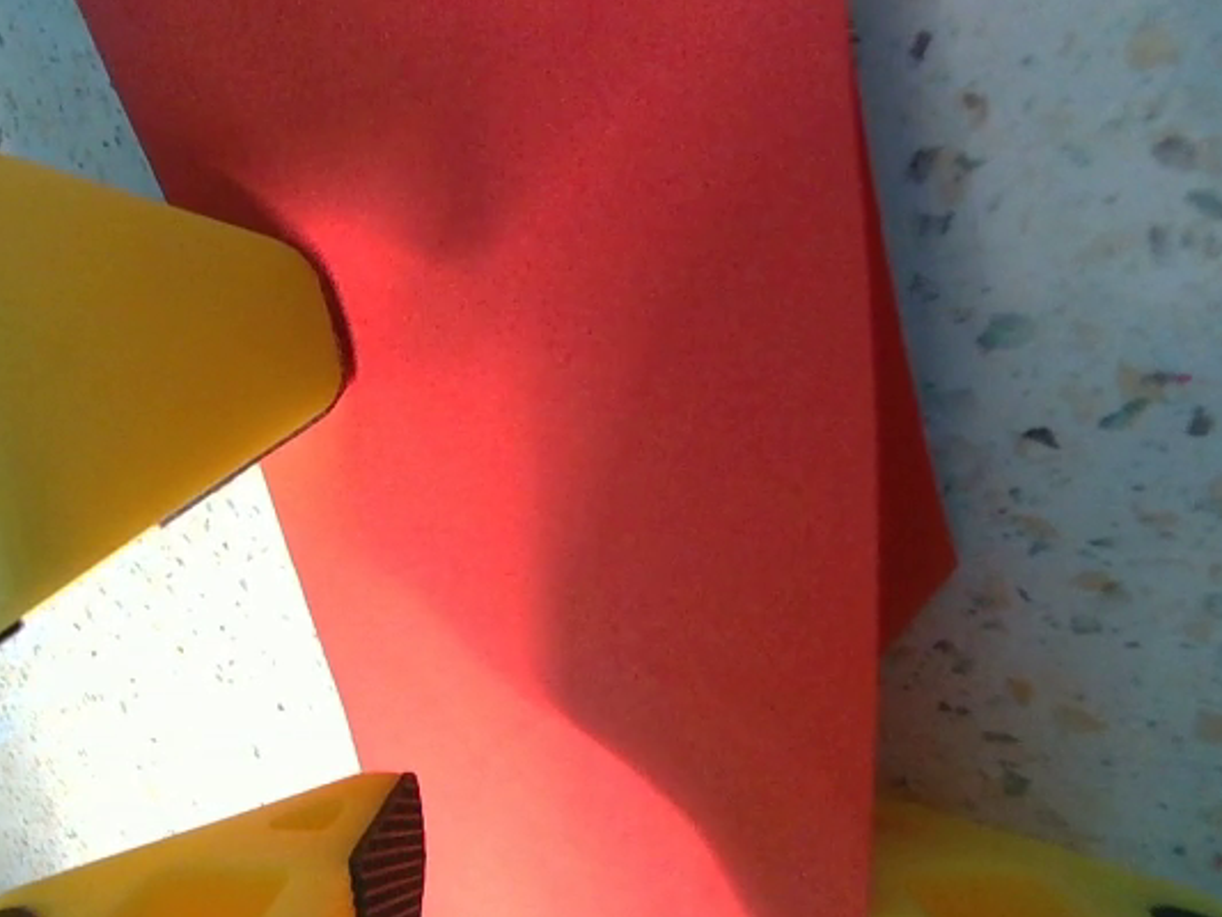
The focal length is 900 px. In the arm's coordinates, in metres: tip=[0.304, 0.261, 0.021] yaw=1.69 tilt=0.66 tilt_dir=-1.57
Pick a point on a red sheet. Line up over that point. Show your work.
Red sheet: pixel (611, 516)
Where the gripper would land: (639, 762)
Error right in the picture ≈ -0.004 m
Error up in the picture ≈ 0.029 m
Picture right, in the arm's axes = (cos(yaw), sin(yaw)) = (cos(1.69), sin(1.69)) = (-0.119, 0.993)
Picture up, in the arm's axes = (-sin(yaw), cos(yaw)) = (-0.993, -0.119)
Move = error right * picture right + error up * picture up = -0.004 * (-0.119, 0.993) + 0.029 * (-0.993, -0.119) = (-0.028, -0.007) m
Goal = tip + move = (0.304, 0.261) + (-0.028, -0.007) = (0.276, 0.254) m
Length of the move = sqrt((-0.028)^2 + (-0.007)^2) = 0.029 m
Lined up already (within 0.02 m)? 0.029 >= 0.02, so no
